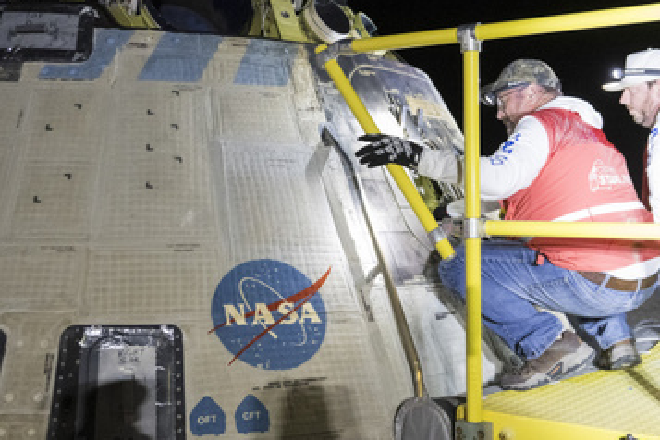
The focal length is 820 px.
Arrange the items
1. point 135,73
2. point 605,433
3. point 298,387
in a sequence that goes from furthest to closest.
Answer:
point 135,73 → point 298,387 → point 605,433

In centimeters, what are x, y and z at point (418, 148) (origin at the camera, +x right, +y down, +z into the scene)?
(38, -30, 346)

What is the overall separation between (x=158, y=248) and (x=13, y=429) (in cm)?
85

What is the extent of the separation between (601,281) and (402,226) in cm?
105

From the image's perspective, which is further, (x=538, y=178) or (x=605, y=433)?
(x=538, y=178)

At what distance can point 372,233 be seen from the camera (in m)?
3.89

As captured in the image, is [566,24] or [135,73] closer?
[566,24]

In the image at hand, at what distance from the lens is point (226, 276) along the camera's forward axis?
3.41 m

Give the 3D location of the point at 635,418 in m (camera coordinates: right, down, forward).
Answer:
(1.07, 0.69, 2.87)

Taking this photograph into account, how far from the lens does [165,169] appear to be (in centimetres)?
365

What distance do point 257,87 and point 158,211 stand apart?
0.88m

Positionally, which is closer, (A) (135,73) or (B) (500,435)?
(B) (500,435)

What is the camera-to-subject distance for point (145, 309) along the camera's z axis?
3273 millimetres

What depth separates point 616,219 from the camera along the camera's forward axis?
3407 millimetres

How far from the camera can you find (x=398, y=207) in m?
4.14

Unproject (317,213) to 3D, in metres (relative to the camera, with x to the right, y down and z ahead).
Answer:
(-0.06, -0.03, 3.77)

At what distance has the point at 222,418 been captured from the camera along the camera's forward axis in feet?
10.3

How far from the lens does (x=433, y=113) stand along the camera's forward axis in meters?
4.96

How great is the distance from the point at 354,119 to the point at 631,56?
1.40 metres

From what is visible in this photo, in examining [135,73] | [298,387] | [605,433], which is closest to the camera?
[605,433]

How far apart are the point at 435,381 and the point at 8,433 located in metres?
1.70

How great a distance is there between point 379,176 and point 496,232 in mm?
1269

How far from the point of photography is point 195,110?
387 cm
